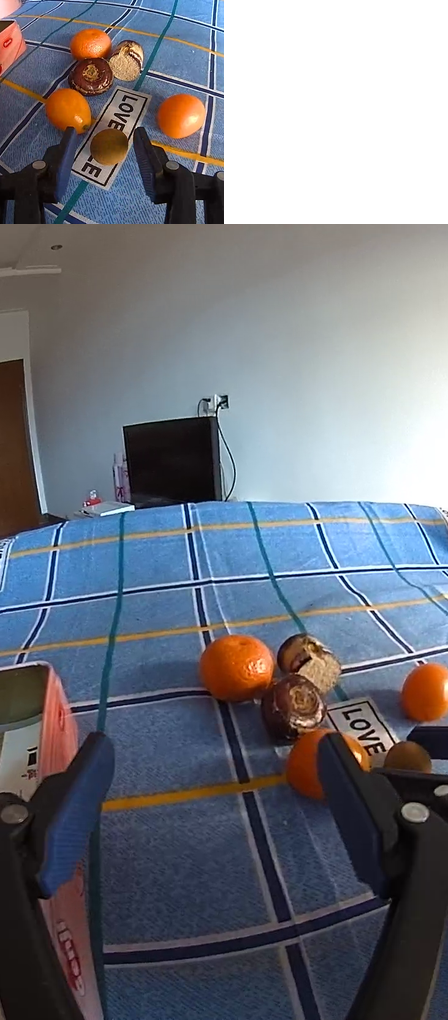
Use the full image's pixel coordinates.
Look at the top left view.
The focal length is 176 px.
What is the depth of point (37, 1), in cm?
38.9
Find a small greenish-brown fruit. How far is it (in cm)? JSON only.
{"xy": [109, 146], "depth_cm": 11.4}
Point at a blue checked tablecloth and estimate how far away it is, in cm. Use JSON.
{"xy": [201, 27], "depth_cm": 25.4}
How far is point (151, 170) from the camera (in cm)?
7.3
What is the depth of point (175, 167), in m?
0.071
